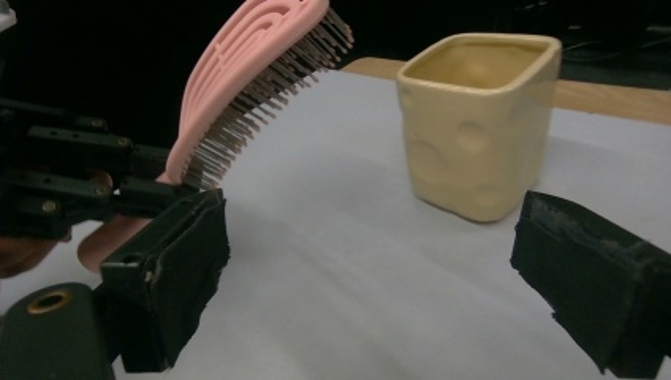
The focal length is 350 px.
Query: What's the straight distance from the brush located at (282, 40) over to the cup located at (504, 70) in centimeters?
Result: 19.0 centimeters
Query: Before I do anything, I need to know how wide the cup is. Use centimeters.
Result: 9.9 centimeters
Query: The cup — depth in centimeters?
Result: 25.0 centimeters
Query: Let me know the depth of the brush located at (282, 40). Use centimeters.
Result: 12.9 centimeters
